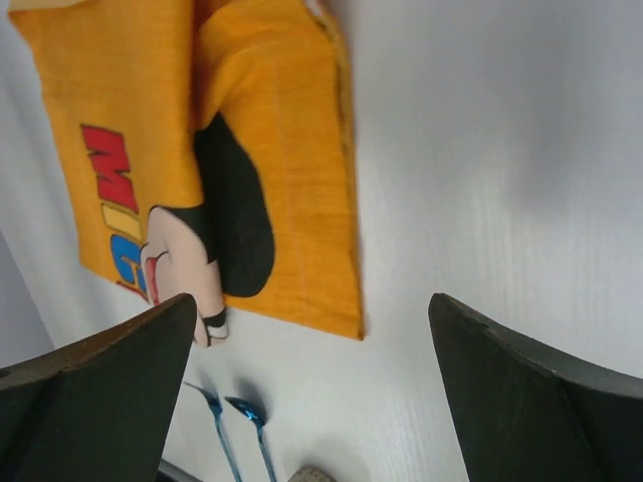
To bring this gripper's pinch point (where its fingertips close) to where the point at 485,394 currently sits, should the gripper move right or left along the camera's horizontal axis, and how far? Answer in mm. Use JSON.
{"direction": "right", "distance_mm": 46}

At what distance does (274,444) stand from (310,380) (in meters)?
0.12

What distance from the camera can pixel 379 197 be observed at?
0.736 feet

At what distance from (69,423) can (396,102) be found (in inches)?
7.29

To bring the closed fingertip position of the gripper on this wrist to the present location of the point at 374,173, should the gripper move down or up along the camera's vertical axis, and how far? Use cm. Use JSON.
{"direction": "up", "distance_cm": 6.0}

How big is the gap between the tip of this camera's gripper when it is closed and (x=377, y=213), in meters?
0.10

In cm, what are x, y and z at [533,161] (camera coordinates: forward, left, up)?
(17.4, -9.5, 3.7)

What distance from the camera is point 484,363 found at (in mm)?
102

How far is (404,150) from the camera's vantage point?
206mm

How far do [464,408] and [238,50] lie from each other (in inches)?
8.64

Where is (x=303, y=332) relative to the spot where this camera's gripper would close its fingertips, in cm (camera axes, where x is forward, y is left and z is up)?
(15.4, 1.0, -4.8)

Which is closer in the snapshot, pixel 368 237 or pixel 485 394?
pixel 485 394

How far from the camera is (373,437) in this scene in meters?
0.30

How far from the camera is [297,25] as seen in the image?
0.20m

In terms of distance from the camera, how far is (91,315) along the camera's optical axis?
1.758 feet

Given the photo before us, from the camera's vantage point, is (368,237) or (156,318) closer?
(156,318)

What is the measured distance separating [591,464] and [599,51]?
15.2cm

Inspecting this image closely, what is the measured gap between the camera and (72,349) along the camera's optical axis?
0.293ft

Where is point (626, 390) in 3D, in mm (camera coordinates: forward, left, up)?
(65, -51, -24)

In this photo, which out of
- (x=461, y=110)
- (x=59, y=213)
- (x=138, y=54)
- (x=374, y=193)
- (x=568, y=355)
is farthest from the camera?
(x=59, y=213)

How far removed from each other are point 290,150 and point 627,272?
0.18 m

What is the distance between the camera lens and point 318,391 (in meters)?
0.32

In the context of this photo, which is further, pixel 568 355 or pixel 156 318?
pixel 156 318

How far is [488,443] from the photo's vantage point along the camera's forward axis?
3.91 inches

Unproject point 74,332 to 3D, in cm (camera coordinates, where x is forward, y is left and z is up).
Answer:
(60.3, 38.2, -13.7)

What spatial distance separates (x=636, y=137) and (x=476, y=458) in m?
0.14

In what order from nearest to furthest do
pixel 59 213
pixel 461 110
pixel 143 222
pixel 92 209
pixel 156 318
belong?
pixel 156 318
pixel 461 110
pixel 143 222
pixel 92 209
pixel 59 213
